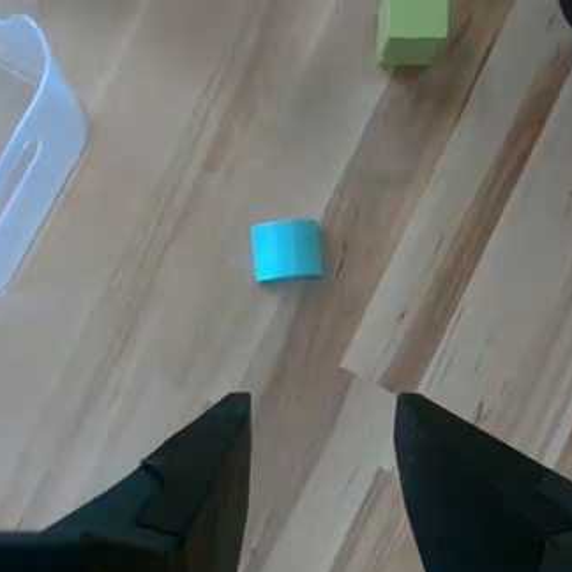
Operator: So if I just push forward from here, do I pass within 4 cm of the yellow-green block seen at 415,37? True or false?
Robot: False.
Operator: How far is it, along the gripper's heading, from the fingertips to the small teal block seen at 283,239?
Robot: Roughly 7.8 in.
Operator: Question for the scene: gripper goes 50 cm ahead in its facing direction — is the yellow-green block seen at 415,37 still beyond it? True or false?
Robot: False.
